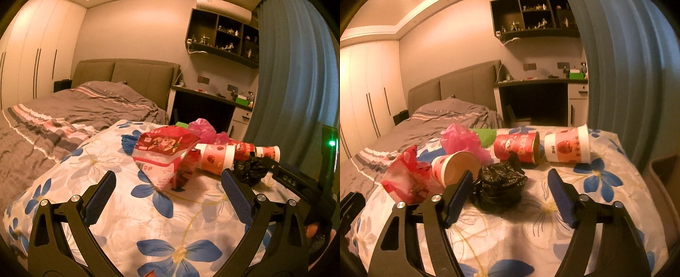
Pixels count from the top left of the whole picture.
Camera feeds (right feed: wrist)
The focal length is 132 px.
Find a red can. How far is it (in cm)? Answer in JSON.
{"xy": [516, 146], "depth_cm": 23.5}
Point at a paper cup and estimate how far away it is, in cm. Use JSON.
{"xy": [454, 168], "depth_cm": 16.8}
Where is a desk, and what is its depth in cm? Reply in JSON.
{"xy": [542, 81], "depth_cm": 110.1}
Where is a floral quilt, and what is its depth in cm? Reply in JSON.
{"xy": [544, 227], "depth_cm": 12.6}
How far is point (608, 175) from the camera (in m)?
0.18
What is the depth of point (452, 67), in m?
1.65
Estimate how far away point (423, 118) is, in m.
1.38
